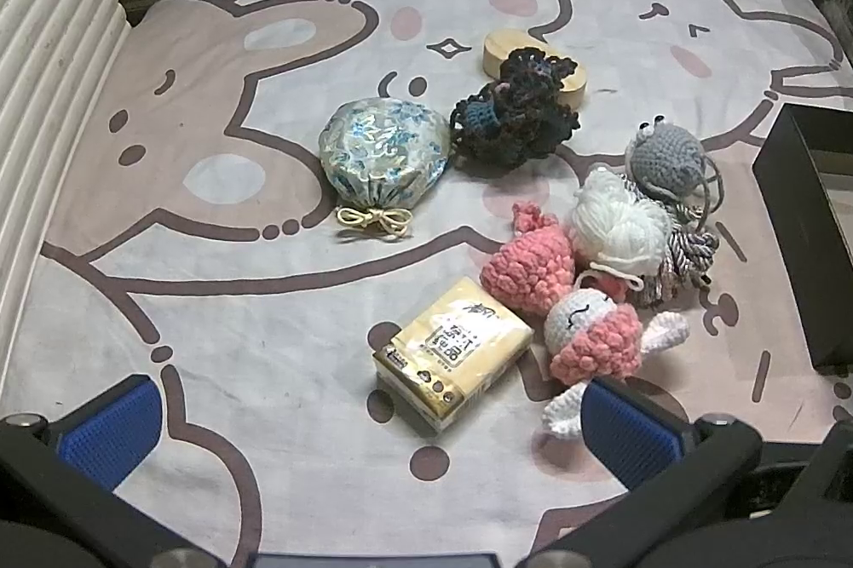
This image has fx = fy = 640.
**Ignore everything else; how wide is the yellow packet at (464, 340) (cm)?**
That'd be about 7.5 cm.

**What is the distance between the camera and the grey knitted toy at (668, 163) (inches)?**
The depth is 14.7 in.

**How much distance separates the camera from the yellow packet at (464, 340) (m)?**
0.339 m or so.

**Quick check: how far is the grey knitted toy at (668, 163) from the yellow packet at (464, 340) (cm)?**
approx 17.7 cm

